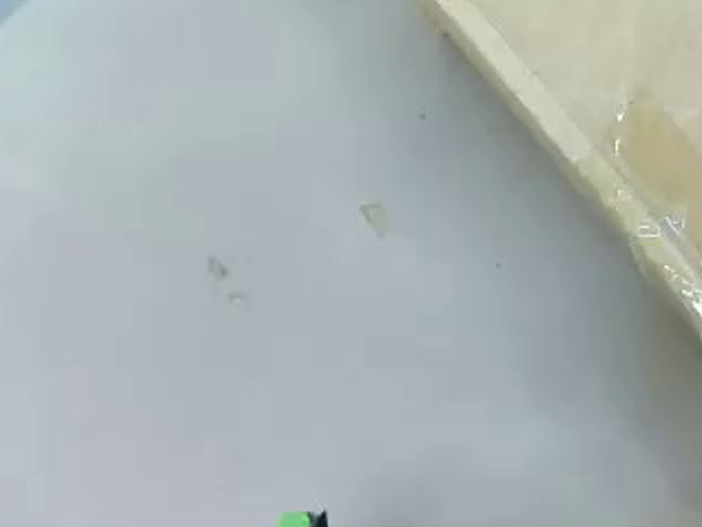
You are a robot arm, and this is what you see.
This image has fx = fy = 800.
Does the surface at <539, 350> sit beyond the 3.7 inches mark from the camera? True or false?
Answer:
True.
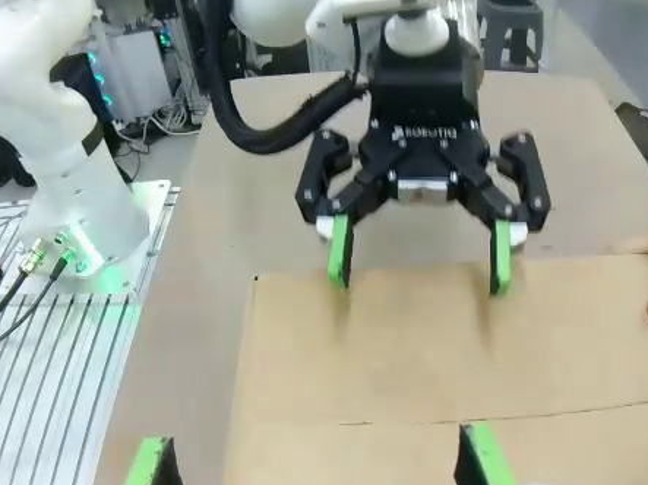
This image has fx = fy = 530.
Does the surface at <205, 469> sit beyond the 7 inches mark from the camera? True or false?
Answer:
True.
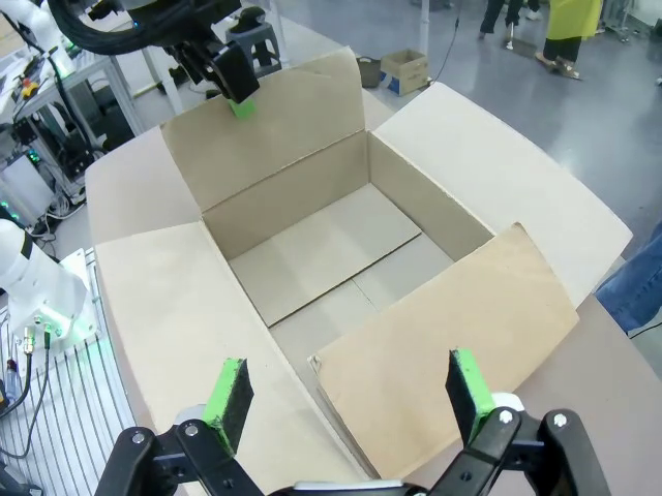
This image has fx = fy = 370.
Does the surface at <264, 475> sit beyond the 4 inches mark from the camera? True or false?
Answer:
True.
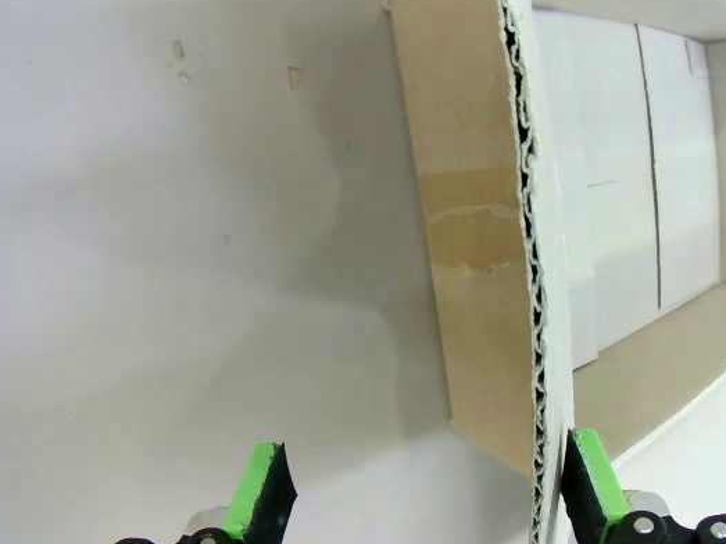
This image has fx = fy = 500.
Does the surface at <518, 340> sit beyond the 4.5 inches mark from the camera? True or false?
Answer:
True.
